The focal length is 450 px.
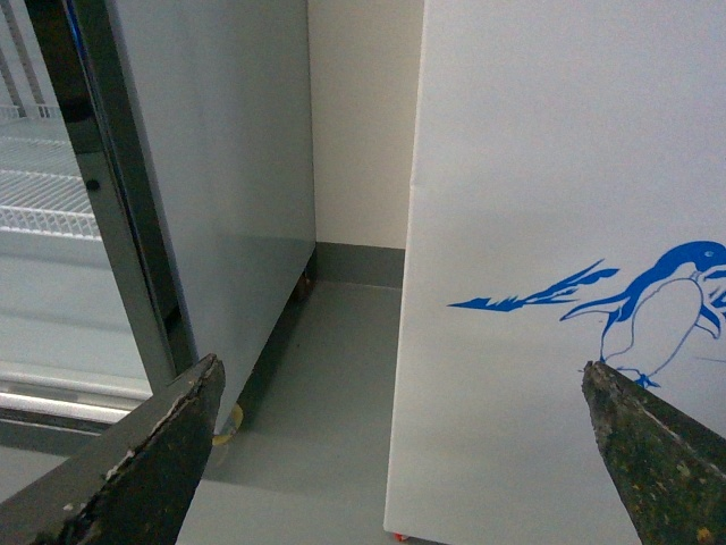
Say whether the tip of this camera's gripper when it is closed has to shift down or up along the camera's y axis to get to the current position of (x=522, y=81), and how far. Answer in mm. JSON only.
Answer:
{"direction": "up", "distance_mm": 120}

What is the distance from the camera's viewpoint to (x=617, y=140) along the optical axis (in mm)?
233

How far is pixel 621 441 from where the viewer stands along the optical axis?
8.6 centimetres

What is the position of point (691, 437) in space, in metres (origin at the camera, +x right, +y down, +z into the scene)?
(0.054, 0.026, 0.073)

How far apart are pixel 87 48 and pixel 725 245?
41.0 centimetres

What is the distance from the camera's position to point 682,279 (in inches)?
10.74

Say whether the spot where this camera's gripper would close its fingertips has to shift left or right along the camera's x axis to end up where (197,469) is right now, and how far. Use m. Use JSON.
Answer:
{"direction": "left", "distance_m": 0.041}

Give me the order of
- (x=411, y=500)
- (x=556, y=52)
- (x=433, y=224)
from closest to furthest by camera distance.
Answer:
(x=556, y=52)
(x=433, y=224)
(x=411, y=500)

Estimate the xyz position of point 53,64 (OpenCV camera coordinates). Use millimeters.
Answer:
(-201, -140, 291)

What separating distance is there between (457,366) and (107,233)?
297 mm

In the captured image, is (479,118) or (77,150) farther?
(77,150)

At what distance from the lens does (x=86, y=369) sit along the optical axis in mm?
624

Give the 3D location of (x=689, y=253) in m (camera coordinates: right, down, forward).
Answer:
(0.191, -0.015, 0.263)

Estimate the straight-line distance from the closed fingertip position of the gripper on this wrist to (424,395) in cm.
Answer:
27.9

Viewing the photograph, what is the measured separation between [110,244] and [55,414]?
1.183 feet

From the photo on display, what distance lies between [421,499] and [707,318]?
30.0cm

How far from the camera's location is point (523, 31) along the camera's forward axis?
212 millimetres

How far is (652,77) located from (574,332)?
0.532 ft

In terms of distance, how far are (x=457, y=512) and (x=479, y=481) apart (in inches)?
2.48

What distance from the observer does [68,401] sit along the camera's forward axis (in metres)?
0.60

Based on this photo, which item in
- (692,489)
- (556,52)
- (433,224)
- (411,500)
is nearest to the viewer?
(692,489)

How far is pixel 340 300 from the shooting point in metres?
1.01

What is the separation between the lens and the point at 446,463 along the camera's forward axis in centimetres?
40.8

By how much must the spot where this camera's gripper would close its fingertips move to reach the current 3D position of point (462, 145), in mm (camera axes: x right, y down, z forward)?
(45, -94, 144)

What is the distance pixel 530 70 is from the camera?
22.0cm

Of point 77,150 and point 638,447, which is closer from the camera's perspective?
point 638,447

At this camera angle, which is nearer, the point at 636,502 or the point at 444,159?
the point at 636,502
